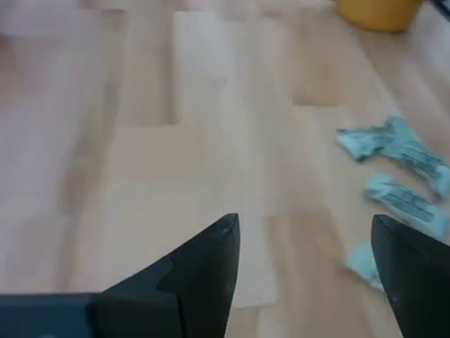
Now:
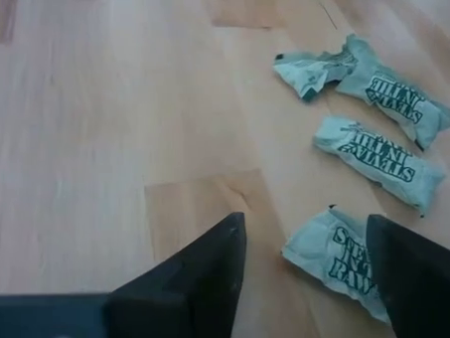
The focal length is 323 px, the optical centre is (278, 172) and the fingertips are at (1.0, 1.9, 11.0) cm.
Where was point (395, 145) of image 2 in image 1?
[420, 196]
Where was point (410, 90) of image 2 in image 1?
[432, 157]
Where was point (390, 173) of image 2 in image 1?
[416, 215]
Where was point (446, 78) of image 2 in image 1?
out of view
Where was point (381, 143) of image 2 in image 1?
[410, 194]
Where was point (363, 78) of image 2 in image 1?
[400, 146]
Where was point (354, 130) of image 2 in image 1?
[392, 185]
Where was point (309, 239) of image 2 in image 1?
[361, 254]
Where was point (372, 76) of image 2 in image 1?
[406, 145]
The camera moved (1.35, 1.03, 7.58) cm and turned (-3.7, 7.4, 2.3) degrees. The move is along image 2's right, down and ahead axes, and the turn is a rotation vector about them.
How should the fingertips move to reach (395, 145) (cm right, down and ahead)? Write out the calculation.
Same point in image 1: (420, 196)
Lens distortion: small
Without the rotation = (420, 196) rotated by (3.7, -7.4, -2.3) degrees = (373, 170)
Shift in y = 170 - 145 = 25 px
Pixels from centre = 170 - 172 = -2 px
Depth = (focal length * move down - pixels from centre * move ahead) / shift = (323 * 1.03 - (-2) * 7.58) / 25 = (332.69 - (-15.16)) / 25 = 347.85 / 25 = 13.9 cm
Right of the camera = (x - centre x) * depth / focal length = (395 - 278) * 13.9 / 323 = 5.0 cm
Down from the camera = (y - centre y) * depth / focal length = (145 - 172) * 13.9 / 323 = -1.2 cm
Offset = (right, down, depth) - fingertips = (5.0, -1.2, 13.9) - (1.0, 1.9, 11.0) = (4.0, -3.1, 2.9) cm
Would closing now pinch that exact spot? no
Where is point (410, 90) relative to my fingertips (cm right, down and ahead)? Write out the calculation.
Same point in image 1: (432, 157)
Lens distortion: small
Without the rotation = (432, 157) rotated by (3.7, -7.4, -2.3) degrees = (383, 132)
Shift in y = 132 - 90 = 42 px
Pixels from centre = 132 - 172 = -40 px
Depth = (focal length * move down - pixels from centre * move ahead) / shift = (323 * 1.03 - (-40) * 7.58) / 42 = (332.69 - (-303.2)) / 42 = 635.89 / 42 = 15.1 cm
Right of the camera = (x - centre x) * depth / focal length = (410 - 278) * 15.1 / 323 = 6.2 cm
Down from the camera = (y - centre y) * depth / focal length = (90 - 172) * 15.1 / 323 = -3.8 cm
Offset = (right, down, depth) - fingertips = (6.2, -3.8, 15.1) - (1.0, 1.9, 11.0) = (5.2, -5.7, 4.1) cm
Would closing now pinch that exact spot? no
